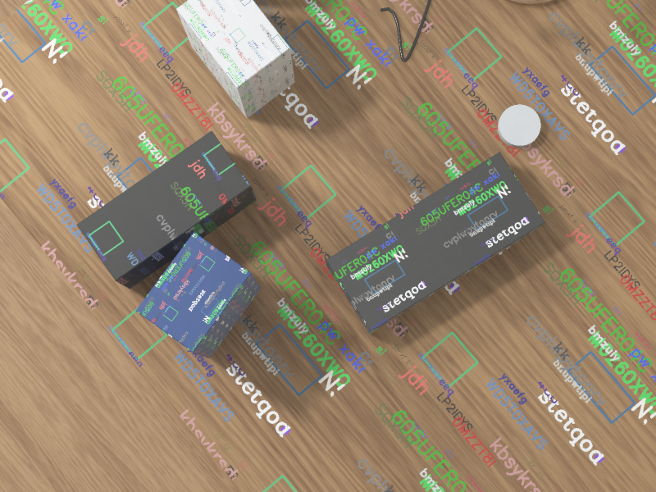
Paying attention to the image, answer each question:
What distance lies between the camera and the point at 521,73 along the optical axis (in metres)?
1.527

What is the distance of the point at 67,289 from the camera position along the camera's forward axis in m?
2.139

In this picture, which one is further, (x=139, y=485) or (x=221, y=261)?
(x=139, y=485)

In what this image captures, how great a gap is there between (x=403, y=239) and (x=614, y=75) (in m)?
0.286

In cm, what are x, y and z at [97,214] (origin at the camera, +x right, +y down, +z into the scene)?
(-22.0, -3.0, 141.4)

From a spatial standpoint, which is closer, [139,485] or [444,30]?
[444,30]

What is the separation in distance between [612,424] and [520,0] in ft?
1.445

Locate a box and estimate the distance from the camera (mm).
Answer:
[435,243], 1456 mm

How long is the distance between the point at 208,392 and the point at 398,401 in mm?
192

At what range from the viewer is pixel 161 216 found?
1413 millimetres

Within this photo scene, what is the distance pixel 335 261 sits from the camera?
1455 mm

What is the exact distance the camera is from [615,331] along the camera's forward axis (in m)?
1.499

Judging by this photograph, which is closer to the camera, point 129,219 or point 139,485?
point 129,219

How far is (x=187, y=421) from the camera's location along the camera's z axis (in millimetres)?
1492

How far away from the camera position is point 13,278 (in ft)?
7.026

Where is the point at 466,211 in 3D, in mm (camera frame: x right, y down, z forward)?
(137, -33, 1459)

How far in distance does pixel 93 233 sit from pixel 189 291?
0.139 meters

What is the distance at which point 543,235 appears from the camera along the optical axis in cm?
150.9
